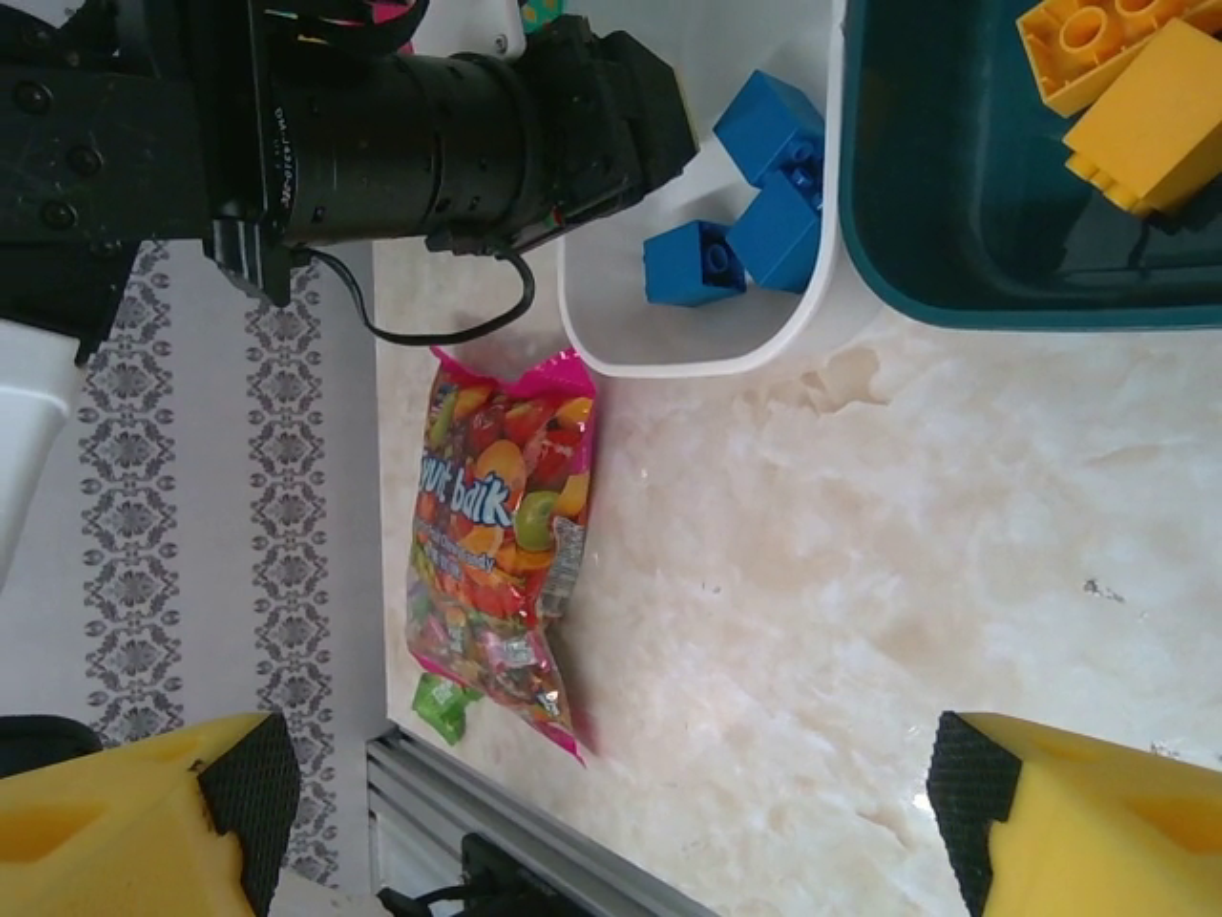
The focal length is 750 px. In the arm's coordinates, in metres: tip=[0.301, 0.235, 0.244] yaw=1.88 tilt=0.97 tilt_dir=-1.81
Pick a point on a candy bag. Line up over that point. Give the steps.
Candy bag: at (501, 554)
Where the gripper would land: (1180, 570)
Error right in the image ≈ -0.317 m
Error up in the image ≈ -0.019 m (measured in the arm's xy plane; from this camera angle, the point appears above the landing spot)
Image right, in the arm's axes = (cos(yaw), sin(yaw)) = (cos(1.88), sin(1.88)) = (-0.304, 0.953)
Image up, in the arm's axes = (-sin(yaw), cos(yaw)) = (-0.953, -0.304)
Move = error right · image right + error up · image up = -0.317 · (-0.304, 0.953) + (-0.019) · (-0.953, -0.304) = (0.114, -0.296) m
Goal = tip + move = (0.301, 0.235) + (0.114, -0.296) = (0.415, -0.061) m
Distance to move = √(0.114² + (-0.296)²) = 0.317 m
Lined up before the move (within 0.02 m)? 0.317 ≥ 0.02, so no
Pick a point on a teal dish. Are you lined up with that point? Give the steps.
Teal dish: at (955, 191)
Where the gripper would land: (1180, 570)
Error right in the image ≈ -0.067 m
Error up in the image ≈ 0.138 m
Image right, in the arm's axes = (cos(yaw), sin(yaw)) = (cos(1.88), sin(1.88)) = (-0.304, 0.953)
Image up, in the arm's axes = (-sin(yaw), cos(yaw)) = (-0.953, -0.304)
Move = error right · image right + error up · image up = -0.067 · (-0.304, 0.953) + 0.138 · (-0.953, -0.304) = (-0.111, -0.106) m
Goal = tip + move = (0.301, 0.235) + (-0.111, -0.106) = (0.190, 0.129) m
Distance to move = √((-0.111)² + (-0.106)²) = 0.153 m
Lined up (within 0.02 m)? 0.153 ≥ 0.02, so no
